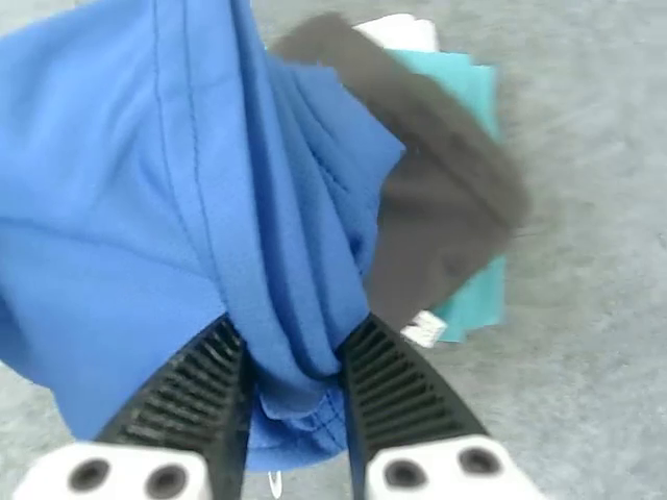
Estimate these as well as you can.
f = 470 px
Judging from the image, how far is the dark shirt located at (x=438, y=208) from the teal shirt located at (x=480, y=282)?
4.5 cm
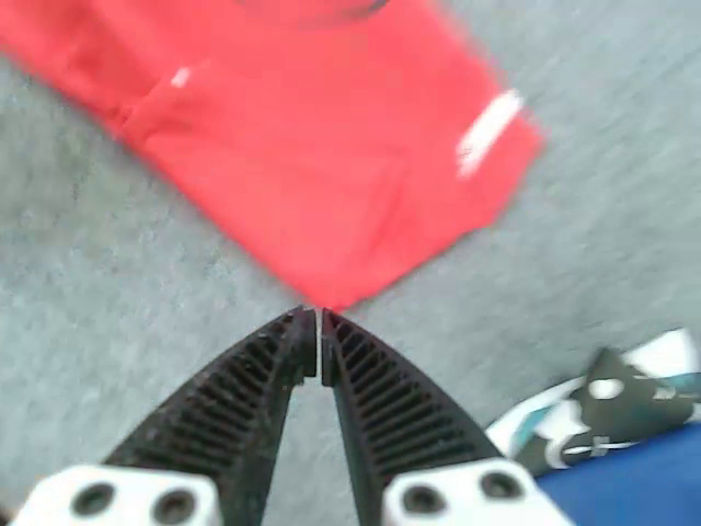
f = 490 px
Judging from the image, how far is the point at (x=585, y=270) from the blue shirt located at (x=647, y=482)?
11.0 cm
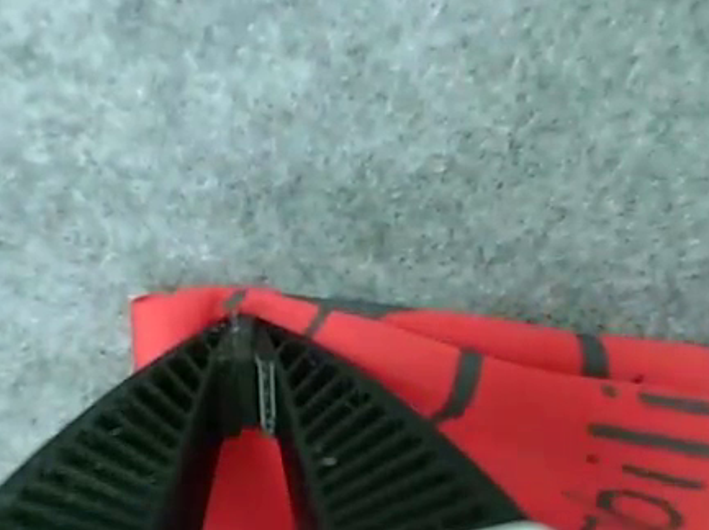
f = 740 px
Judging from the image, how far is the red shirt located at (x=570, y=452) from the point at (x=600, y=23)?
7.0 cm
